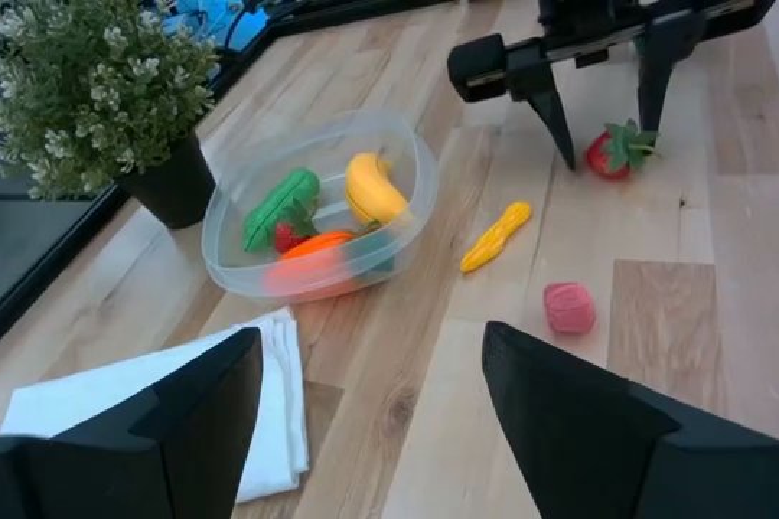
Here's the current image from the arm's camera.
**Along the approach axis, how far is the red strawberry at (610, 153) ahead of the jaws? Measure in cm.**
about 22.3 cm

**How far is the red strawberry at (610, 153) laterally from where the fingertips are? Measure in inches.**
right by 7.1 in

